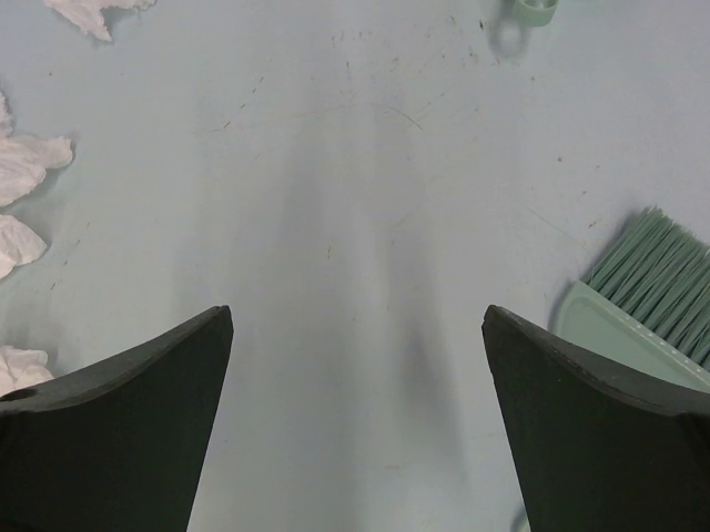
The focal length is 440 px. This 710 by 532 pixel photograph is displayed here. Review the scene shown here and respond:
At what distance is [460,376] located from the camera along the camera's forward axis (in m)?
0.236

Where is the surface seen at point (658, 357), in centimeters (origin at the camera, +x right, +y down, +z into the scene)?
(15.8, 4.7, 22.7)

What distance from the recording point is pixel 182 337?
11.3 cm

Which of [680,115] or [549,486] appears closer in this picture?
[549,486]

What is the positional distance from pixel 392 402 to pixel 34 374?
20.2 cm

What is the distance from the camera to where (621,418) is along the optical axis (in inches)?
2.79

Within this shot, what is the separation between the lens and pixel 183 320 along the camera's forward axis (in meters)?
0.259

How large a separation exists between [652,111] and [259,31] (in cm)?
29.2

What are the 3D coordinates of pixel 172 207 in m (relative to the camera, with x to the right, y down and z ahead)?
(-0.125, -0.041, 0.288)

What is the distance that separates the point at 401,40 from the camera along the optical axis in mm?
325

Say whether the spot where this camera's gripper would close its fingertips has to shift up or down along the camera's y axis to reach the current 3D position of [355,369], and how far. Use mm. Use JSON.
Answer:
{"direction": "down", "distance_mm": 39}

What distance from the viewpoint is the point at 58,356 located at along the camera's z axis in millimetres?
257

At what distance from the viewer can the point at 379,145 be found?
292mm

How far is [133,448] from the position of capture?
87mm

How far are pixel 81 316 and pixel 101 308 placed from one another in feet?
0.043

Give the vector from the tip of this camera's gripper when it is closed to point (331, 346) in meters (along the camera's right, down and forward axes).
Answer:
(-0.015, 0.027, 0.097)

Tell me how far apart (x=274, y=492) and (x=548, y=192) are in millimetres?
236

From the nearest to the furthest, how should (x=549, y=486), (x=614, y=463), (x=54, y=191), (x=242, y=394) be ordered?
(x=614, y=463) < (x=549, y=486) < (x=242, y=394) < (x=54, y=191)

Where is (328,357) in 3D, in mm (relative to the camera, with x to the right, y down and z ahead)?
(-18, 50, 245)

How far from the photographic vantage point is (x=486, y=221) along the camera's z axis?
26.7 cm

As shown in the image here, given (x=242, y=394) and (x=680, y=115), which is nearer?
(x=242, y=394)

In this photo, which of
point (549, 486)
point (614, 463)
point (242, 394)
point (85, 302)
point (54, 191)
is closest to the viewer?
point (614, 463)

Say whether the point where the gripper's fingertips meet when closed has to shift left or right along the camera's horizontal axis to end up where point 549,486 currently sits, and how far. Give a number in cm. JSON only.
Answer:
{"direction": "right", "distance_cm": 4.5}

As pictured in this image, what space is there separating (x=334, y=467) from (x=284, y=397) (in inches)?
1.79

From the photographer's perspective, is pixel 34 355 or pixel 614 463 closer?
pixel 614 463

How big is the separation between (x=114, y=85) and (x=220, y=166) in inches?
4.80

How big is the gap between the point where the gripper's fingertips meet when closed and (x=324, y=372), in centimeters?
10.3
